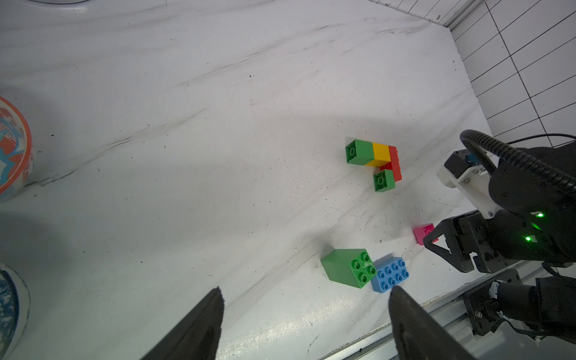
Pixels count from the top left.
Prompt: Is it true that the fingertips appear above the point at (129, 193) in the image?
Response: No.

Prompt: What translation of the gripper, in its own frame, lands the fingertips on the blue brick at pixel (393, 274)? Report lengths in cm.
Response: 15.3 cm right, 18.5 cm down, 16.6 cm forward.

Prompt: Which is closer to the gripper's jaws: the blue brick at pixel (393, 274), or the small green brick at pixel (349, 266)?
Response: The small green brick.

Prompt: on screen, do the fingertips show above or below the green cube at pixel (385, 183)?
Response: Below.

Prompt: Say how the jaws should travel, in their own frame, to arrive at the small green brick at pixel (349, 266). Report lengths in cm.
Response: 6.2 cm right, 11.0 cm down, 11.4 cm forward.

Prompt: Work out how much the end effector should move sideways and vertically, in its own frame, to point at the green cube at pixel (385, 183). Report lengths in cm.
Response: 15.8 cm right, 8.1 cm down.

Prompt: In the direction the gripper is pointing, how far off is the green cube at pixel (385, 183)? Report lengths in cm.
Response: 26.4 cm.

